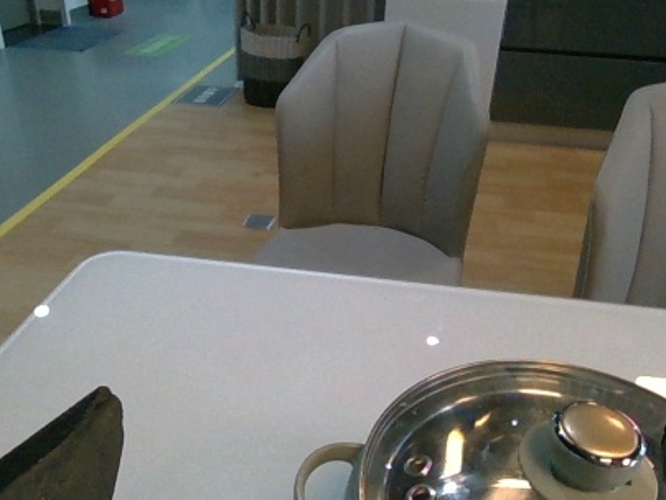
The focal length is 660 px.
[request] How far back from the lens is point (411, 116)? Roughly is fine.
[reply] Roughly 141 cm.
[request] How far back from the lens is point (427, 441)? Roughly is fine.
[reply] Roughly 40 cm.
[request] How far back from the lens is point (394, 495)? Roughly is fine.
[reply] Roughly 36 cm.
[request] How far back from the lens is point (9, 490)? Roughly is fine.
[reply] Roughly 7 cm.
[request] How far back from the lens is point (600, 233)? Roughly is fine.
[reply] Roughly 113 cm.
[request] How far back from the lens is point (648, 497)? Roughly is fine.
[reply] Roughly 32 cm.
